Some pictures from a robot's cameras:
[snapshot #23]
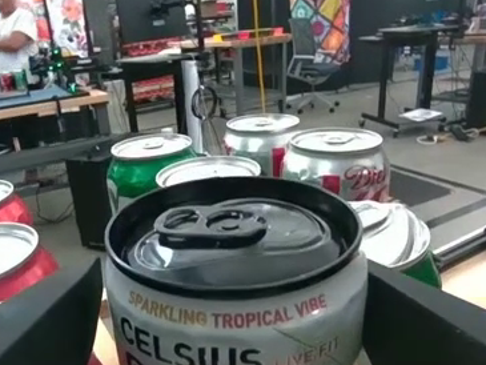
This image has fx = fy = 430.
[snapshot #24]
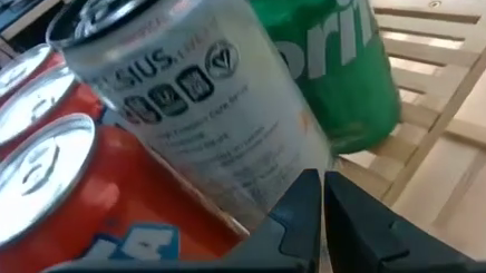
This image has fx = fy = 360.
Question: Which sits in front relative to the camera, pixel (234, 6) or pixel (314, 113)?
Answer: pixel (234, 6)

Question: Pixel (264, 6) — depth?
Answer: 0.15 m

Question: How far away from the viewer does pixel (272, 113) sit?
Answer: 0.12 m

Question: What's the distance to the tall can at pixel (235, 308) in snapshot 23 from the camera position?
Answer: 0.07 m

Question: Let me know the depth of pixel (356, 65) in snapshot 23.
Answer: 5.22 m

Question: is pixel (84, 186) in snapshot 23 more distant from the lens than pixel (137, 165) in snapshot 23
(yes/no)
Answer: yes

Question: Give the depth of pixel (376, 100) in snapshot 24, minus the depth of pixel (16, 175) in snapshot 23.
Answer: -2.54 m

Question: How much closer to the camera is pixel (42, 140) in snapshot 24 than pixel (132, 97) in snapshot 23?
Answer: 3.10 m

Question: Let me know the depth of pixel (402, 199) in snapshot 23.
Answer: 2.88 m

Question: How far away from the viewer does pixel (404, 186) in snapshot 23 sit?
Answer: 3.06 m

